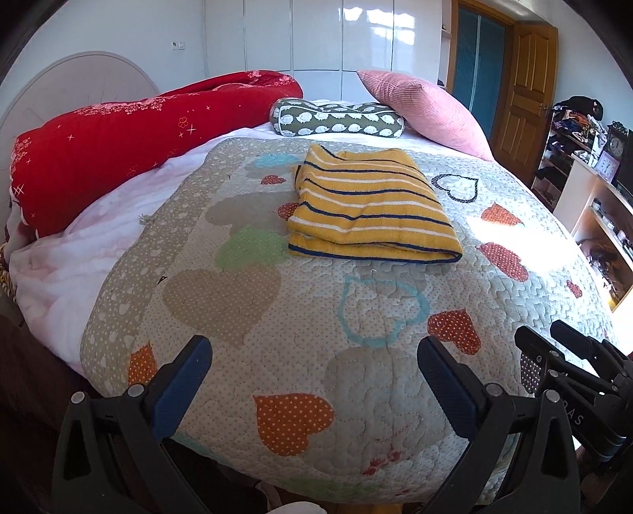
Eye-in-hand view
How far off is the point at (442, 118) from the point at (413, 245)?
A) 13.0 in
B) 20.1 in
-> B
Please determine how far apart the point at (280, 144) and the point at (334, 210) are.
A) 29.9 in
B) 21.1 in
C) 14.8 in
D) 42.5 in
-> C
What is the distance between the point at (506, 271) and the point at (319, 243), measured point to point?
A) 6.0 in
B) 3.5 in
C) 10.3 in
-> C
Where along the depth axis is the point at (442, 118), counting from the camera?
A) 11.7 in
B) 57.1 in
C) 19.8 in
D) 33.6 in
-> C
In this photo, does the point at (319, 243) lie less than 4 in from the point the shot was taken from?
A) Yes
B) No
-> B
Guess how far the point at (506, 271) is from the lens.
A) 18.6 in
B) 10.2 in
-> B
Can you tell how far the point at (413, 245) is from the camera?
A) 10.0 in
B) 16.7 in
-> A
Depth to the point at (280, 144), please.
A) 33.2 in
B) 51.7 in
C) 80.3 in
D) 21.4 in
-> D
